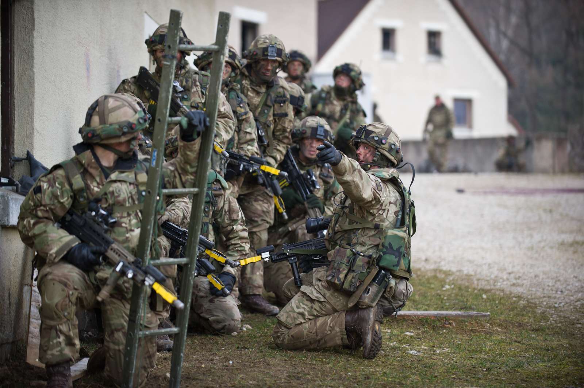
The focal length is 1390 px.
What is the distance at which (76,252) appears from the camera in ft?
25.4

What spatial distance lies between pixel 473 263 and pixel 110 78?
7.01 m

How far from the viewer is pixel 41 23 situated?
997 centimetres

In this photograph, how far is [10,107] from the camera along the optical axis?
9.55 m

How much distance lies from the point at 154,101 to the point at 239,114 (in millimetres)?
1580

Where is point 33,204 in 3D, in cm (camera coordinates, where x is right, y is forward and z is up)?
(-145, 778, -6)

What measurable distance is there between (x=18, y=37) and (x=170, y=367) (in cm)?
277

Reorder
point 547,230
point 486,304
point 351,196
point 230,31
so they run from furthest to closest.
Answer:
point 230,31 > point 547,230 > point 486,304 > point 351,196

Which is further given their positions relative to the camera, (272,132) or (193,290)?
(272,132)

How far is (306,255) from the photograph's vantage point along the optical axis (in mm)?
11281

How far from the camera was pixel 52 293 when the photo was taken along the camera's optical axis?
25.2 ft

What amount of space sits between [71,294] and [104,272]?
295mm

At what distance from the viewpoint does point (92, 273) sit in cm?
800

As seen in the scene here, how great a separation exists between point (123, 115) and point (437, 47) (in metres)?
55.9

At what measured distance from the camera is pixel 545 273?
663 inches

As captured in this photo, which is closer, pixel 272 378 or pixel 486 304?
pixel 272 378

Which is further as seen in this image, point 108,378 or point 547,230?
point 547,230

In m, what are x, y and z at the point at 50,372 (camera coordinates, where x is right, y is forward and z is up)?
(-1.33, 7.67, -0.99)

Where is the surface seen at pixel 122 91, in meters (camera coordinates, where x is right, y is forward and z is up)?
(-1.46, 12.00, 0.88)

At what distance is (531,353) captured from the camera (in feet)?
34.1

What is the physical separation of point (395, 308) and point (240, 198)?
385 centimetres

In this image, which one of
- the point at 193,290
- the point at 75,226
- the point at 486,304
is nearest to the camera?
the point at 75,226

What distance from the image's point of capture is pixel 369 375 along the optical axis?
8.98m
